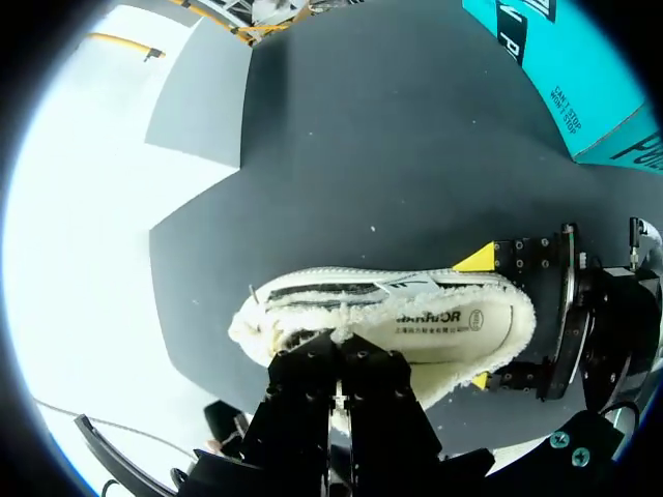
**Question:** What's the spatial distance between the surface at (432,411) and the surface at (359,194)? Measure in millimeters. No need to be exact. Just the number.
**Answer:** 238

**Question:** Report the depth value at the surface at (359,194). Measure in millimeters. No need to be exact. Just the number.
**Answer:** 196

**Question:** What's the range from the camera to the surface at (495,156)? Measure in millimeters. No need to be exact. Just the number.
**Answer:** 143

